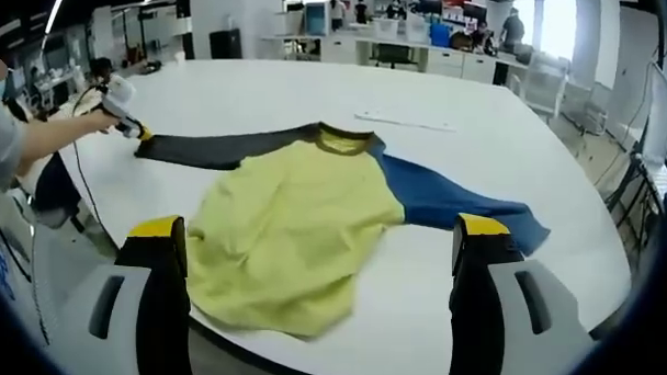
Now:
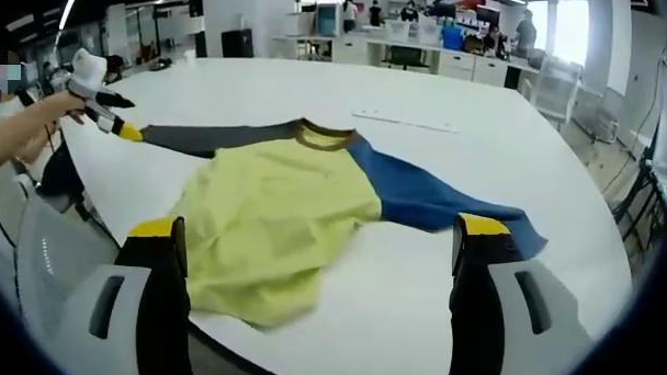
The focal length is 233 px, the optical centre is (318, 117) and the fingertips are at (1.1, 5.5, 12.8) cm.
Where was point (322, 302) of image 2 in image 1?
[356, 309]
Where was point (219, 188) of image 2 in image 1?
[244, 199]
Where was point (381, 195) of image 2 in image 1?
[399, 198]
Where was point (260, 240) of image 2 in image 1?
[291, 251]
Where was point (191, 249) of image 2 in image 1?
[217, 263]
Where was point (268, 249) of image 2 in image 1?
[300, 259]
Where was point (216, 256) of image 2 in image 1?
[247, 269]
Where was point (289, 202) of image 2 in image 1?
[314, 210]
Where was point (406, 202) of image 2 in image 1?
[424, 204]
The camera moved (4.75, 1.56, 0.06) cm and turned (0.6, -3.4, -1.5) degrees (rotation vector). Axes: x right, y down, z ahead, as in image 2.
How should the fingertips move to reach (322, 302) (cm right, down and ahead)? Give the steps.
In image 1: (356, 309)
Lens distortion: too large to triangulate
Depth by eye ≈ 18.8 cm
Right of the camera ≈ 0.4 cm
Down from the camera ≈ 19.6 cm
From the fingertips = (right, down, depth) − fingertips = (0.4, 19.6, 18.8) − (1.1, 5.5, 12.8) = (-0.7, 14.1, 6.0) cm
Would closing now pinch that exact spot? no
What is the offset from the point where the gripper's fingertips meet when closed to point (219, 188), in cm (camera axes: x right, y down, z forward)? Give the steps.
In image 1: (244, 199)
Lens distortion: too large to triangulate
Depth by eye ≈ 30.9 cm
Right of the camera ≈ -14.4 cm
Down from the camera ≈ 10.3 cm
From the fingertips = (right, down, depth) − fingertips = (-14.4, 10.3, 30.9) − (1.1, 5.5, 12.8) = (-15.5, 4.8, 18.1) cm
Would closing now pinch that exact spot? no
